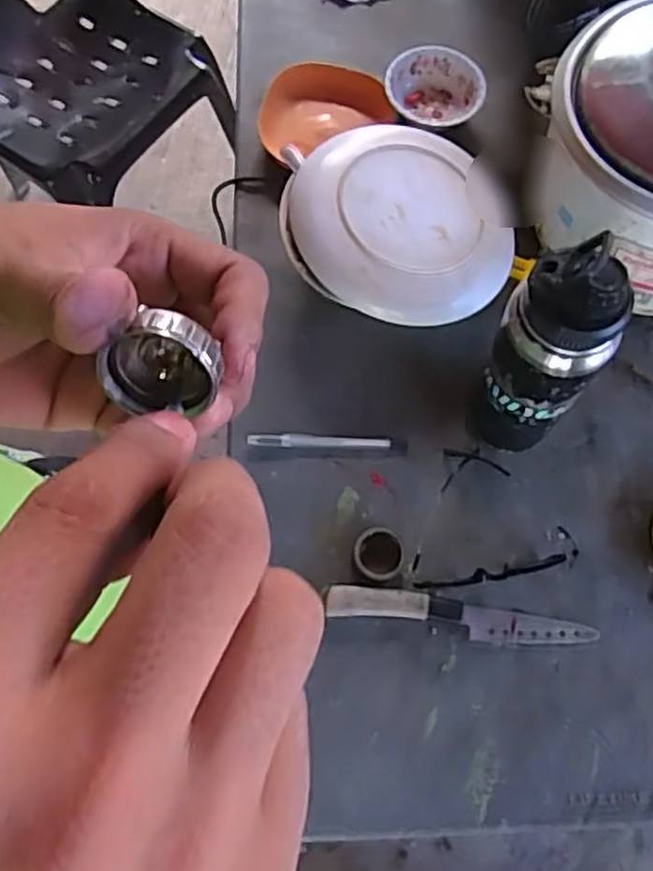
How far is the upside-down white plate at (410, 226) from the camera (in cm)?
71.3
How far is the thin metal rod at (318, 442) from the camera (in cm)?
68.6
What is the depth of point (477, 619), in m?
0.62
